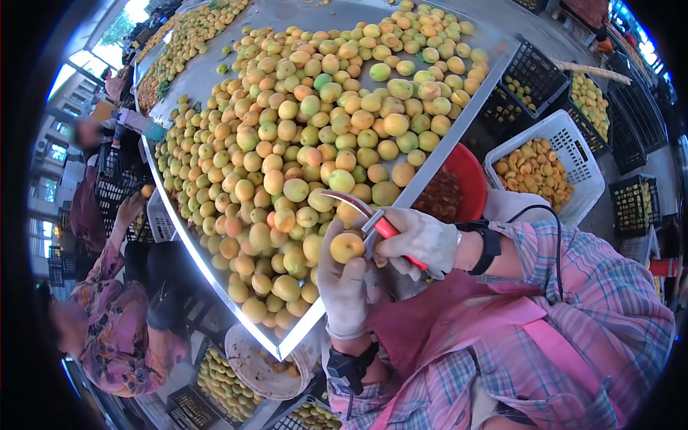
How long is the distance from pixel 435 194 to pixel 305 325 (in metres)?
0.540

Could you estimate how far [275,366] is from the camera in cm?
61.9

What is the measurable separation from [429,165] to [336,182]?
0.163 metres

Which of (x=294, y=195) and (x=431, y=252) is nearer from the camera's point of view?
(x=431, y=252)

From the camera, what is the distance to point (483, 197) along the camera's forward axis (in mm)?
545

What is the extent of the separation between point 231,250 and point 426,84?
541 millimetres

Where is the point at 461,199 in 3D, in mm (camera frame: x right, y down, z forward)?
(327, -56, 673)

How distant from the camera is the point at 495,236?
0.236 metres

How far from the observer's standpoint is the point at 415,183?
14.31 inches

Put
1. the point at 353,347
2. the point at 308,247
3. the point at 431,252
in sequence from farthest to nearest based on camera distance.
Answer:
the point at 308,247 > the point at 353,347 > the point at 431,252

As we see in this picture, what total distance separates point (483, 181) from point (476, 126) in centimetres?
42.5

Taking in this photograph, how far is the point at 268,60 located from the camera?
405mm

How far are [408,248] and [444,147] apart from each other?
0.226 metres

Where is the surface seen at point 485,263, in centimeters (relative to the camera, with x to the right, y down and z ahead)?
(15.8, 5.9, 24.6)

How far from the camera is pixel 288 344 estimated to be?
1.180 feet

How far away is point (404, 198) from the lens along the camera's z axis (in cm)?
36.0

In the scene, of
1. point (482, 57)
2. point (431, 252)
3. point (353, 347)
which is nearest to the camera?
point (431, 252)

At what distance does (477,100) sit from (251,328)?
0.674 meters

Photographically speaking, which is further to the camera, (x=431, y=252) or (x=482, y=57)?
(x=482, y=57)

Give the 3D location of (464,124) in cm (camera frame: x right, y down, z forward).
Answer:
(19.9, -18.0, 36.7)

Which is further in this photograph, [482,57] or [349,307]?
[482,57]

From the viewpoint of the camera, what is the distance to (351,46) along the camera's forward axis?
408mm

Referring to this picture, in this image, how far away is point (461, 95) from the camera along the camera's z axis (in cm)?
38.0
